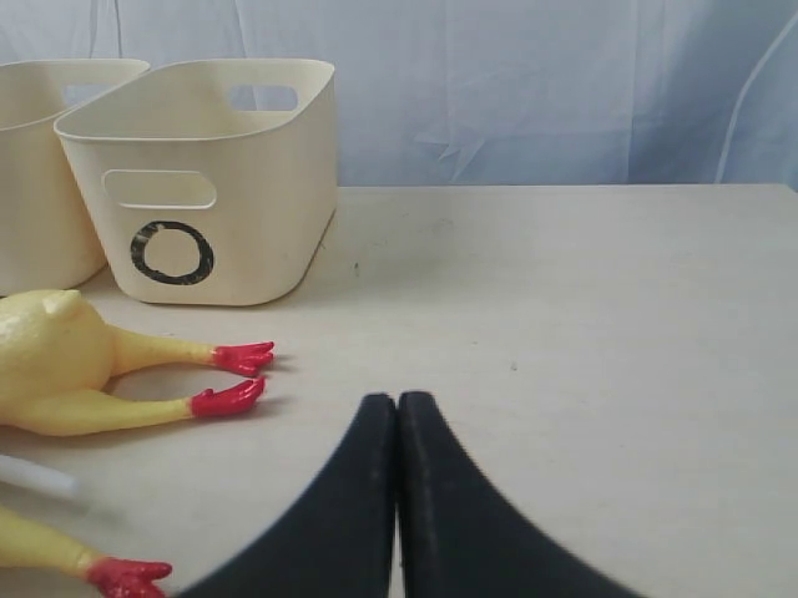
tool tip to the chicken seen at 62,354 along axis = 23cm
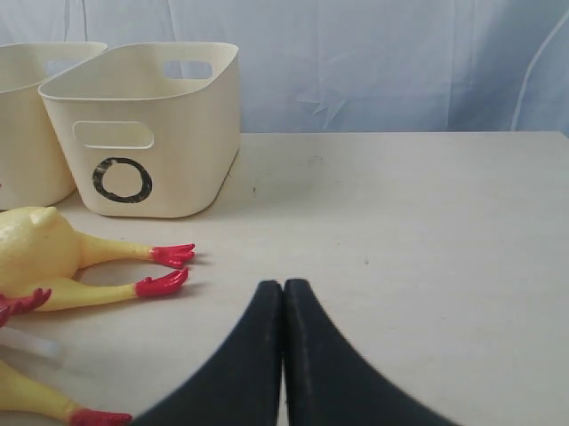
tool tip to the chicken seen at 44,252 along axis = 23cm
